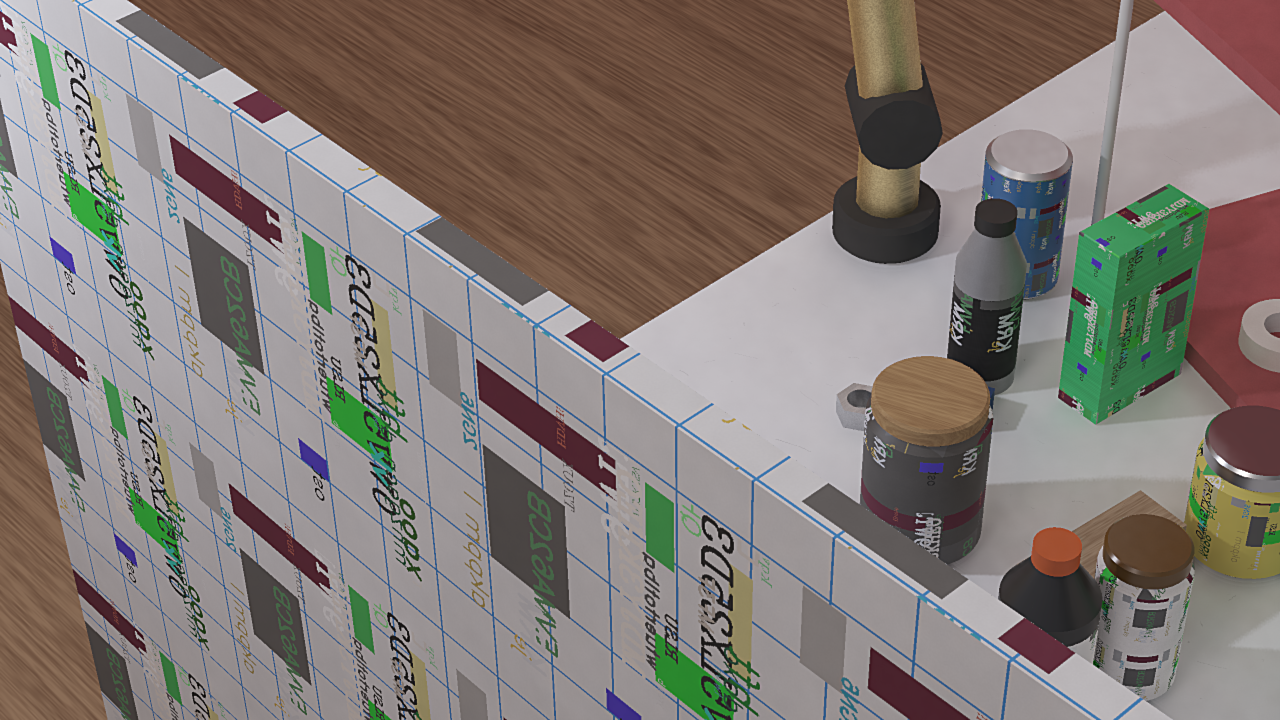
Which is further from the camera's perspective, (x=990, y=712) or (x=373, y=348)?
(x=373, y=348)

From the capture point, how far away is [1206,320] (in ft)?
6.10

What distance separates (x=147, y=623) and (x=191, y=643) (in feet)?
0.19

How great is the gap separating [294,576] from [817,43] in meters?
2.31

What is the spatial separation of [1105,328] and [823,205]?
58.68 inches

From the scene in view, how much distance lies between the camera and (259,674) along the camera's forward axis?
1.42 m

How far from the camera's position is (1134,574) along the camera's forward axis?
59.67 inches

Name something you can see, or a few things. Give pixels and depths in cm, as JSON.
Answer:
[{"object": "can", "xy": [1036, 196], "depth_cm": 183.9}, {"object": "nut", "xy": [850, 405], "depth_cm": 179.2}]

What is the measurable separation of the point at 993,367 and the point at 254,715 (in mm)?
635

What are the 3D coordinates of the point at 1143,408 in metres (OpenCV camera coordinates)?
(0.374, 0.036, 1.810)

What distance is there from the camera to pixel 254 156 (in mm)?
1114

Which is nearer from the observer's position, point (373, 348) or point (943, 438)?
point (373, 348)

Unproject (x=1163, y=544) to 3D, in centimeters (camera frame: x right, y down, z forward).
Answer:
(32.9, 11.6, 153.1)

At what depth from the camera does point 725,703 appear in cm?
101.7

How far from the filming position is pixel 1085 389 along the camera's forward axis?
5.866 ft

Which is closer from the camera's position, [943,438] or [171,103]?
[171,103]

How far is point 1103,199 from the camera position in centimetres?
190.4

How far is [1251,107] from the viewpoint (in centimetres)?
210.4
